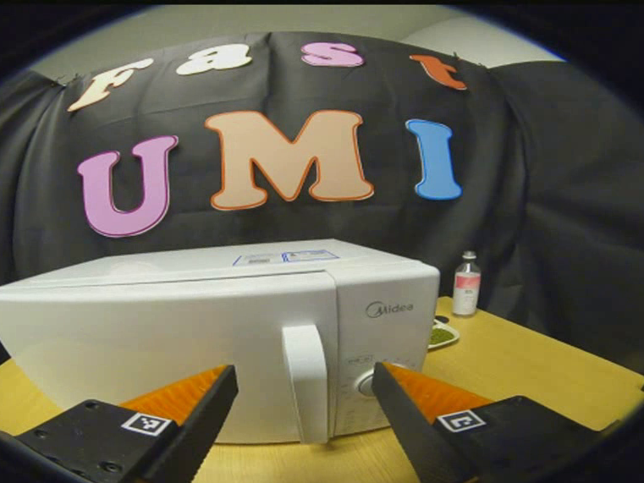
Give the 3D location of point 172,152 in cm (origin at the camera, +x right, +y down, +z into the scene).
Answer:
(-31.3, -22.7, 48.7)

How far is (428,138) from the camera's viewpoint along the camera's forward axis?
0.588 m

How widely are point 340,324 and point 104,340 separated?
6.68 inches

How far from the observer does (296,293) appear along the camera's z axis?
0.153 m

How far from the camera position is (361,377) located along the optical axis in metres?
0.172

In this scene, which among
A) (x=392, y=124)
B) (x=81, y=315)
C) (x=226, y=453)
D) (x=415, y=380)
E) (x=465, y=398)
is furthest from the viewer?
(x=392, y=124)

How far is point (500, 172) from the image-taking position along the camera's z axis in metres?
0.573

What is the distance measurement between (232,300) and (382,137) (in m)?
0.565

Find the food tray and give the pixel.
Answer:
[441,335]

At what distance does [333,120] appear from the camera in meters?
0.545

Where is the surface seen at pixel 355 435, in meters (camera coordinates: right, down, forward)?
(0.038, 0.214, 0.200)

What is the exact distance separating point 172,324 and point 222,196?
0.425 metres

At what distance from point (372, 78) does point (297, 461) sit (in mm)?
808

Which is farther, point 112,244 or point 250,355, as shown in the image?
point 112,244

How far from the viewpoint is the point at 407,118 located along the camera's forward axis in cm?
58.2

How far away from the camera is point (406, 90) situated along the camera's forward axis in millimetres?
578

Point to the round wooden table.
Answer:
(520,374)

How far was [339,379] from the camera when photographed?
169 millimetres

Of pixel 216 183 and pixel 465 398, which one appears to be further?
pixel 216 183

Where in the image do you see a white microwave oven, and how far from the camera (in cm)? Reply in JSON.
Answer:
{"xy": [199, 332], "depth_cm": 14.5}
